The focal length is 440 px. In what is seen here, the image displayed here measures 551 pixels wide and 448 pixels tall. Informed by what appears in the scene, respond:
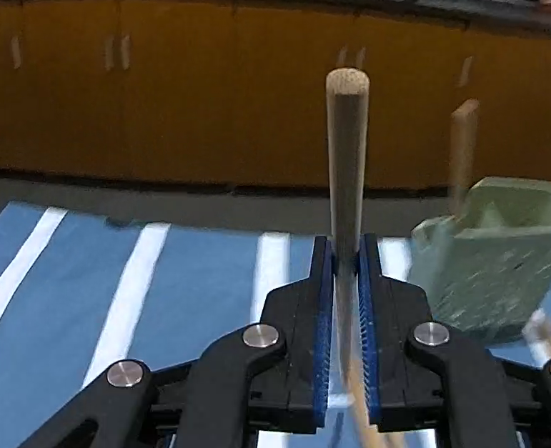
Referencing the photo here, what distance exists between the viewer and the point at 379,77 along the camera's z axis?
136.6 centimetres

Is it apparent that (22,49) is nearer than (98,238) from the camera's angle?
No

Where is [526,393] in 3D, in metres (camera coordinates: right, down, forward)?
(0.043, 0.033, 0.067)

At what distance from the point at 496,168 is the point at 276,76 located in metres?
0.955

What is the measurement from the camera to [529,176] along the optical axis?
64.52 inches

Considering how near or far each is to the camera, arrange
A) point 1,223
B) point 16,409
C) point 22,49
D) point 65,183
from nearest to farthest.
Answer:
1. point 16,409
2. point 1,223
3. point 22,49
4. point 65,183

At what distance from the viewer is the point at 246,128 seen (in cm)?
147.3

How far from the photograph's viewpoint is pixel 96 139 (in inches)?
58.55

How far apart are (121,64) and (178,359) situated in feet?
3.998

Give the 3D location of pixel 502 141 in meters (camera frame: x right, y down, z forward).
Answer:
(0.876, -0.300, 1.526)

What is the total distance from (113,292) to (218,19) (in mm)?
1079

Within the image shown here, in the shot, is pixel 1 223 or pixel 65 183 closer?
pixel 1 223

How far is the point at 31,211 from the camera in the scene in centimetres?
48.2

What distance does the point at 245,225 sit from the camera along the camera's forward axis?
1521mm

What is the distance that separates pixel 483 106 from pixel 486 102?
17 millimetres

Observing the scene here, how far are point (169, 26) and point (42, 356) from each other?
1.168m

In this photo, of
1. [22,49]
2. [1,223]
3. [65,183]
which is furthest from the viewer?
[65,183]

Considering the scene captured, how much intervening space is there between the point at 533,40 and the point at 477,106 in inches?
13.06

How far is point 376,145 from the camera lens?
5.001 ft

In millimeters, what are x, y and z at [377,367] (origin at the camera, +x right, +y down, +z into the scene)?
(17, 27, 76)

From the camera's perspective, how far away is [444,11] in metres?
1.223

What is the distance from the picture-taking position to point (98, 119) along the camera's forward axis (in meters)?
1.438

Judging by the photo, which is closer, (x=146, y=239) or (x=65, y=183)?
(x=146, y=239)
